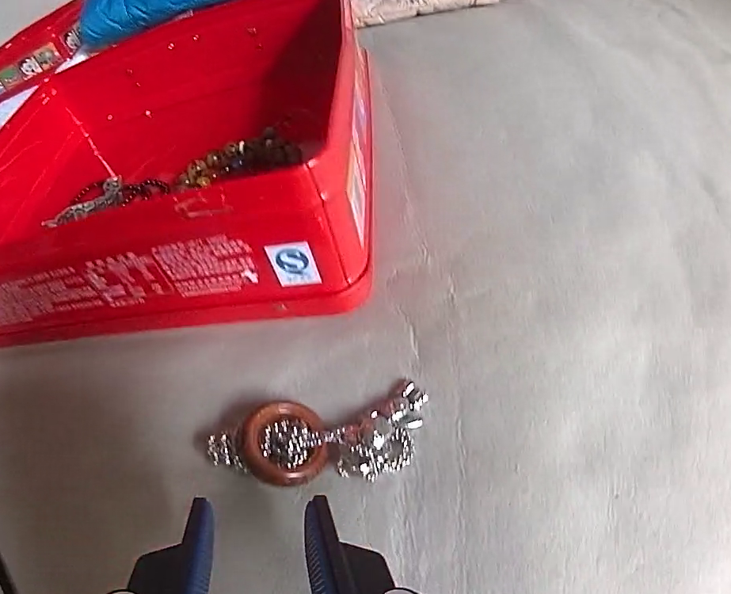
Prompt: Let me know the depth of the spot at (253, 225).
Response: 15 centimetres

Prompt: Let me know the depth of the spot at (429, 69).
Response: 30 centimetres

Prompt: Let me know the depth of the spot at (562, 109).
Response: 25 centimetres

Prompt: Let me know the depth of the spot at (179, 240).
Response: 16 centimetres

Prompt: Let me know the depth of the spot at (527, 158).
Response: 23 centimetres

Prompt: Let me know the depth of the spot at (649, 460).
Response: 13 centimetres

